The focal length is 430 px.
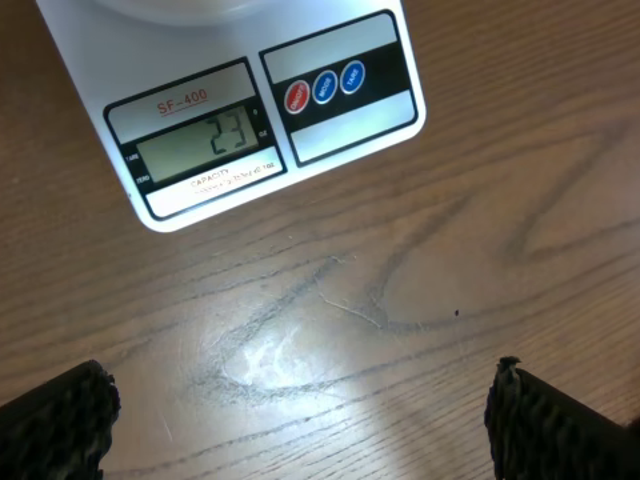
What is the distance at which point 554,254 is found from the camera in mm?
271

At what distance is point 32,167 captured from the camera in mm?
197

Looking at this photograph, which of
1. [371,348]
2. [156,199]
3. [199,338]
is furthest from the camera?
[371,348]

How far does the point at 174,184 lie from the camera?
197mm

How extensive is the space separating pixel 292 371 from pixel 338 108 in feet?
0.469

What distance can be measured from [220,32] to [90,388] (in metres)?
0.155

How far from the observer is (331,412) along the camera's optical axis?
9.91 inches

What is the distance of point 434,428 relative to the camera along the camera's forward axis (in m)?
0.270

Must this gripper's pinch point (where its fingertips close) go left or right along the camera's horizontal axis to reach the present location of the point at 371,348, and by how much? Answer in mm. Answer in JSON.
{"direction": "right", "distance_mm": 33}

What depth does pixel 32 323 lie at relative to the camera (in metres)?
0.207

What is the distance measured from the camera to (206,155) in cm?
19.8

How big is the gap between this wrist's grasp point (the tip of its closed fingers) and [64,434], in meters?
0.048

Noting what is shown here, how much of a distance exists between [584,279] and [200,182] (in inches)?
9.57

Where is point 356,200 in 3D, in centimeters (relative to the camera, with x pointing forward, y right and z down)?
(23.7, 2.0, -2.1)

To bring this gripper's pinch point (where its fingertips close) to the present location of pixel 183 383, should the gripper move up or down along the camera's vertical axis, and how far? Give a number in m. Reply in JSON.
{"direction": "down", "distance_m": 0.043}

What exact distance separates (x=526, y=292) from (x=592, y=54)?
5.75 inches

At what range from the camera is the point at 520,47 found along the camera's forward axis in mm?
246

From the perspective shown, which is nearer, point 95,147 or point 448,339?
point 95,147

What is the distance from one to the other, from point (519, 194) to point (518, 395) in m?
0.190

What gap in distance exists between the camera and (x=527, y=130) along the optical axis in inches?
10.00

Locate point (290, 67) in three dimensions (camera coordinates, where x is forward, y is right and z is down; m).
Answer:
(0.198, -0.014, -0.079)

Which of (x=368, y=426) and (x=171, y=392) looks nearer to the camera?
(x=171, y=392)

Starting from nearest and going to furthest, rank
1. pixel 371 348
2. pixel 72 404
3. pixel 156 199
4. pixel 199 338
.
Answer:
pixel 72 404 → pixel 156 199 → pixel 199 338 → pixel 371 348

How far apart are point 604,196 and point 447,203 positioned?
10.8 cm

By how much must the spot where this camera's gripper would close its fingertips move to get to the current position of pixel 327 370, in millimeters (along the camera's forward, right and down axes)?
(152, 8, 40)

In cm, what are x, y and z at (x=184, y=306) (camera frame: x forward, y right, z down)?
(22.3, -7.1, 3.4)
